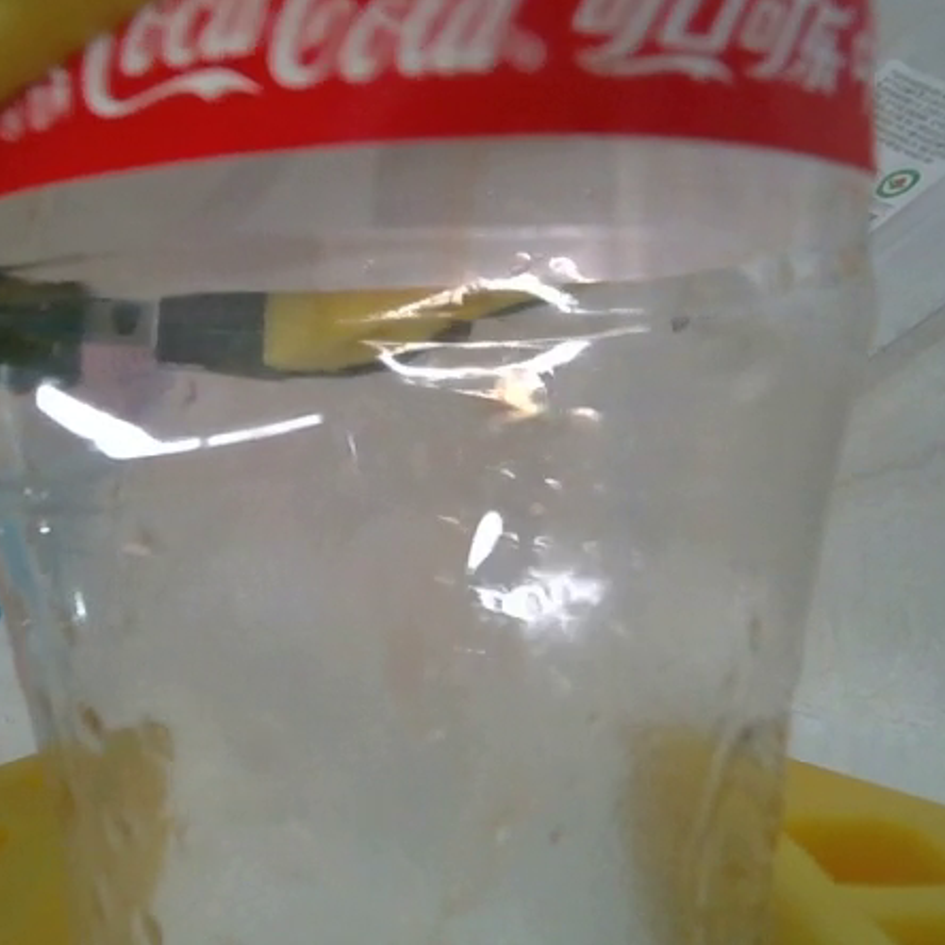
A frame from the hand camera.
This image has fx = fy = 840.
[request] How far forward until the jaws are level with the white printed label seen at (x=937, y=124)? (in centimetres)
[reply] Roughly 28.6 cm.
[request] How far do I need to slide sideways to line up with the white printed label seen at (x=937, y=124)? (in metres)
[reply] 0.217 m right, roughly.
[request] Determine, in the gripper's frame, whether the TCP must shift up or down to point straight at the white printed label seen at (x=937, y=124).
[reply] It's up.
